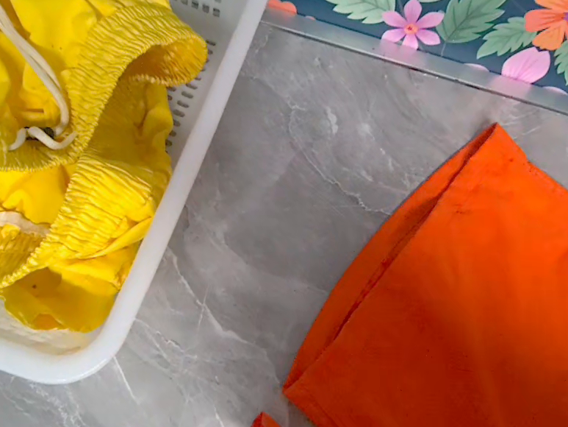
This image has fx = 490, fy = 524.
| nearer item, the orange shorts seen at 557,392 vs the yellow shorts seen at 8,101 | the yellow shorts |
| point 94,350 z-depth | 263mm |
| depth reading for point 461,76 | 506mm |
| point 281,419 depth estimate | 365mm |
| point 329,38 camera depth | 502mm |
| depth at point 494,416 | 379mm |
